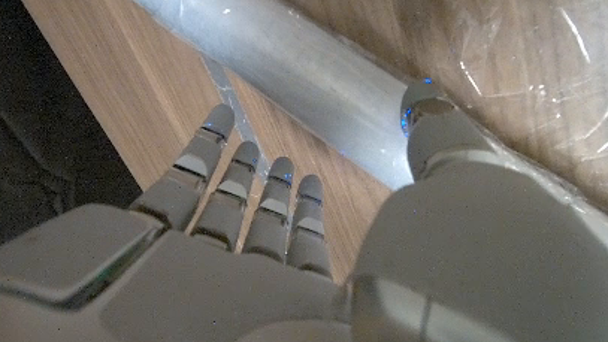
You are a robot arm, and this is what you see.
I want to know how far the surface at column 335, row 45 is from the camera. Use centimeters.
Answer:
15.8
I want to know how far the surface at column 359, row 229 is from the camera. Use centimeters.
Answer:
25.3
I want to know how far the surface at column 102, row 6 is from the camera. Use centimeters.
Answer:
28.4
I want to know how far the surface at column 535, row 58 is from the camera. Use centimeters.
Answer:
14.2
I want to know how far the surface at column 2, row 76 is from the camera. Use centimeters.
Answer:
35.8
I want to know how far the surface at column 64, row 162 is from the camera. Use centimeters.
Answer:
40.1
